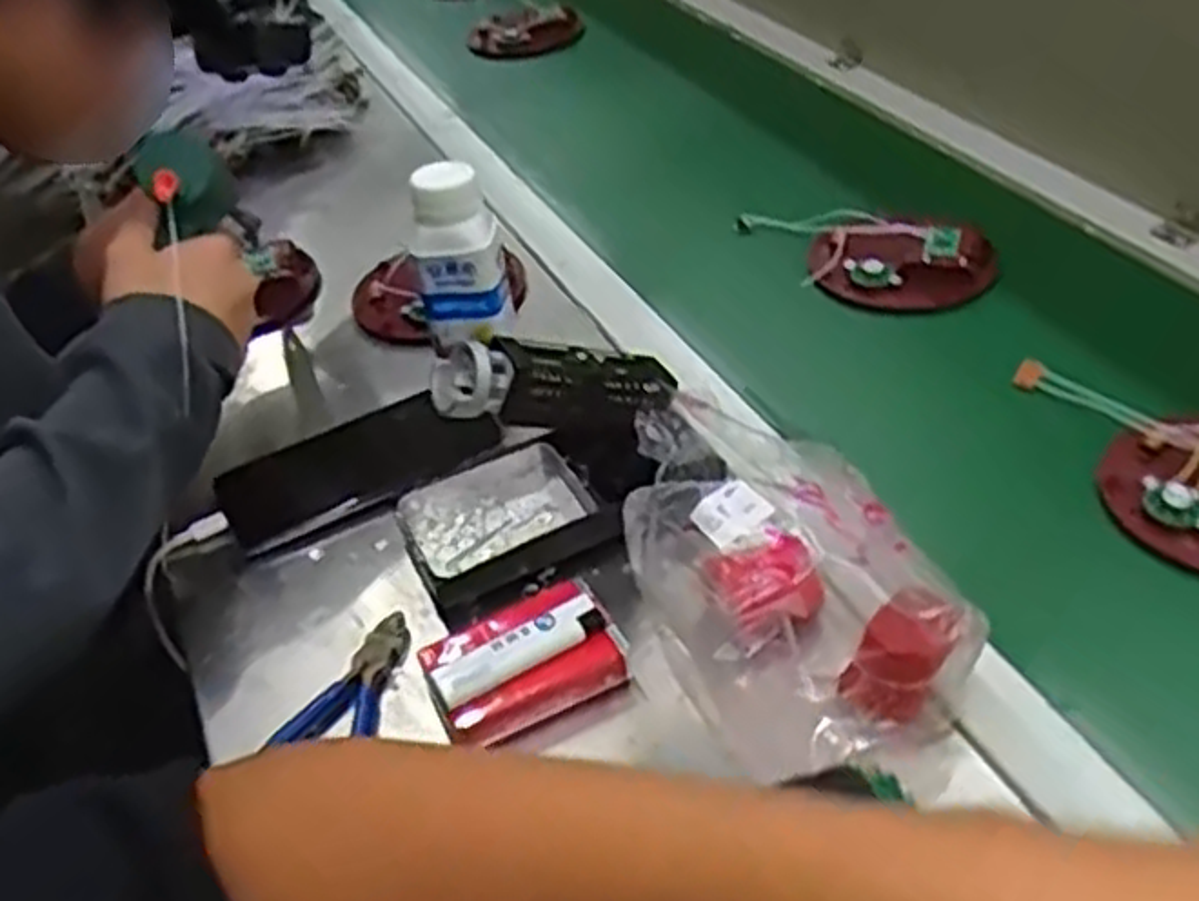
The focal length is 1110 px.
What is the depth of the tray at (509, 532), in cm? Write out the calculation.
Opposite edges: (432, 598), (621, 501)
True size ~ 11.4 cm
Apparent size = sqrt((621 - 432)**2 + (598 - 501)**2) = 212 px
Depth = focal length * true size / apparent size = 1110 * 11.4 / 212 = 59.7 cm
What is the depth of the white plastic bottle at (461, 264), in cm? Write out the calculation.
Opposite edges: (439, 161), (473, 338)
True size ~ 10.8 cm
Apparent size = sqrt((473 - 439)**2 + (338 - 161)**2) = 180 px
Depth = focal length * true size / apparent size = 1110 * 10.8 / 180 = 66.6 cm
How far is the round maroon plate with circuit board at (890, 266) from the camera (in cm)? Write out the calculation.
Opposite edges: (807, 266), (998, 266)
True size ~ 12.9 cm
Apparent size = 998 - 807 = 191 px
Depth = focal length * true size / apparent size = 1110 * 12.9 / 191 = 75.0 cm
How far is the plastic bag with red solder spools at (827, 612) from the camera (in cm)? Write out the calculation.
Opposite edges: (640, 414), (925, 744)
True size ~ 20.4 cm
Apparent size = sqrt((925 - 640)**2 + (744 - 414)**2) = 436 px
Depth = focal length * true size / apparent size = 1110 * 20.4 / 436 = 51.9 cm
